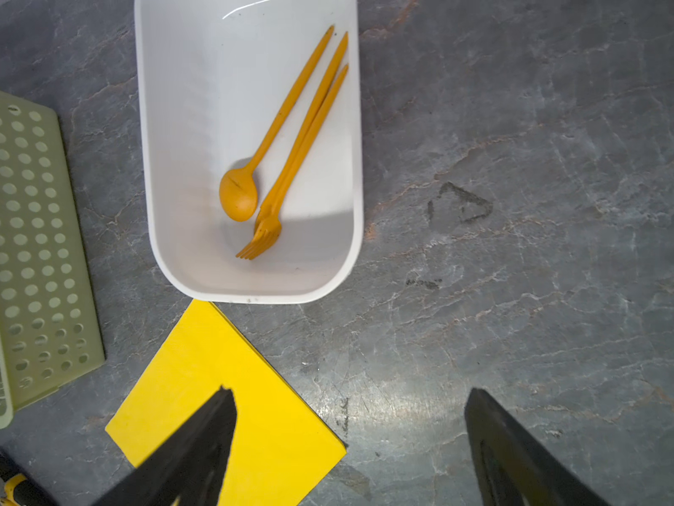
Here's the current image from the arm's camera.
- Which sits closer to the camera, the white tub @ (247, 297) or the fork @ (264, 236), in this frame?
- the white tub
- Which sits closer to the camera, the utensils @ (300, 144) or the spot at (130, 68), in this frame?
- the utensils @ (300, 144)
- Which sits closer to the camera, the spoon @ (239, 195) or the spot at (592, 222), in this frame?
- the spot at (592, 222)
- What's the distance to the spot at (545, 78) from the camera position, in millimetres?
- 196 millimetres
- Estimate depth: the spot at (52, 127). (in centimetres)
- 31.3 centimetres
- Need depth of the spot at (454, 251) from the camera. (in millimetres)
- 223 millimetres
